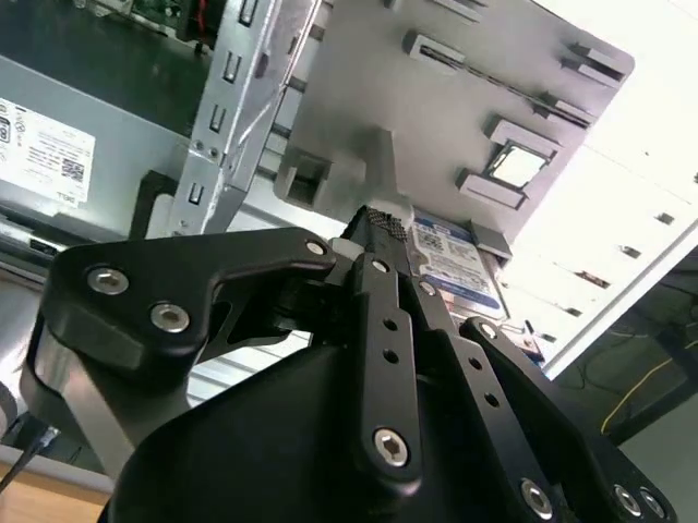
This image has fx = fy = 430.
* **farthest of point (154, 113) and point (468, 292):** point (468, 292)
* **camera-to-point (314, 70) distance (cm):** 32.3
* **depth to point (476, 194) (cm):** 35.7
* **point (33, 174) or point (387, 239) in front:** point (387, 239)
